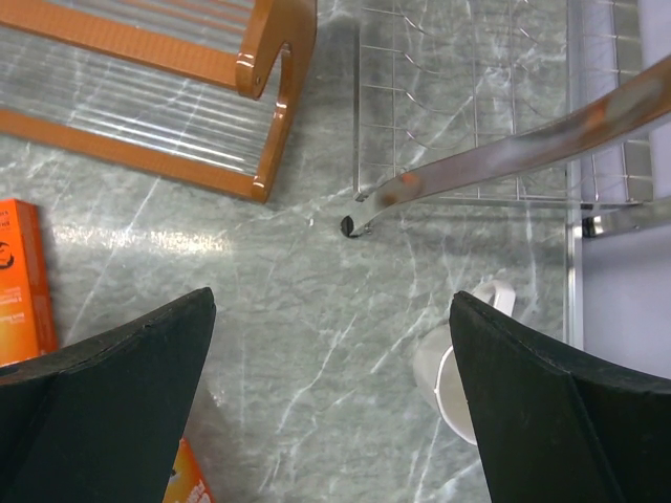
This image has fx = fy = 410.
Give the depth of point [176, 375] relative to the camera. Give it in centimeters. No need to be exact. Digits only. 12
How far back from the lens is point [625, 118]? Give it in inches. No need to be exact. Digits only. 6
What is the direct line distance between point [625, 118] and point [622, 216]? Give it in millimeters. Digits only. 299
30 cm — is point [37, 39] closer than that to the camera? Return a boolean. False
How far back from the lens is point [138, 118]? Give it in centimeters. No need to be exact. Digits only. 41
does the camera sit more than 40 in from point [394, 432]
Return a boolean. False
